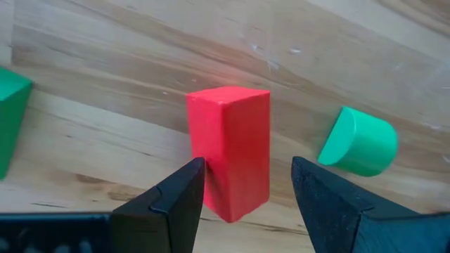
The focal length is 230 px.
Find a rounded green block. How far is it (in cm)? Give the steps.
Pixel: (360, 143)
Edges: (350, 172), (372, 116)
Apparent size = sqrt((372 - 350)^2 + (172 - 116)^2) = 60 px
Actual size ≈ 3.6 cm
Depth = focal length * actual size / apparent size = 230 * 3.6 / 60 = 13.8 cm
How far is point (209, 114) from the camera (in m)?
0.101
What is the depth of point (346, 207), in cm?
6.4
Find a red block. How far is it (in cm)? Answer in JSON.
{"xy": [232, 158], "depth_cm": 10.3}
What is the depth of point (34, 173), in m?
0.135
